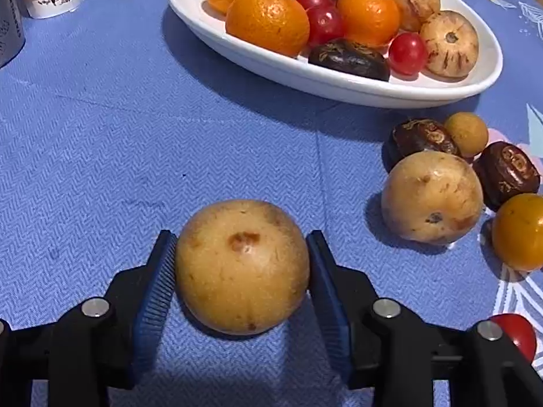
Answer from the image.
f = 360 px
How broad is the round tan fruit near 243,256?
4.1 cm.
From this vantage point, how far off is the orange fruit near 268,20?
17.5 cm.
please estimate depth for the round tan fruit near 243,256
9.8 cm.
